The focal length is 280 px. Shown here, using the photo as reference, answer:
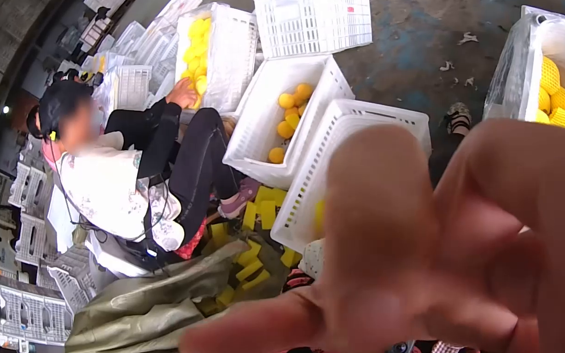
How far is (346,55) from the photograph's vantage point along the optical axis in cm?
114.0

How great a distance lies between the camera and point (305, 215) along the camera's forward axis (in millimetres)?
831

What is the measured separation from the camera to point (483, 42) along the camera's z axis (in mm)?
853

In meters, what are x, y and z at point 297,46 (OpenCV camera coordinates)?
(0.037, -0.452, 0.919)

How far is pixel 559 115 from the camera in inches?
14.15

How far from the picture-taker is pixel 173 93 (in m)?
1.011

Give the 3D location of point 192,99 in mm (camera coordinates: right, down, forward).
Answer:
(-336, -277, 976)

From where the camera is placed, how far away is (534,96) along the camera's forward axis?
1.123ft

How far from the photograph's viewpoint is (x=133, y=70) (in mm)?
1533

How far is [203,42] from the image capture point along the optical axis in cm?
103.0

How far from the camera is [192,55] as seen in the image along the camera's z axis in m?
1.103
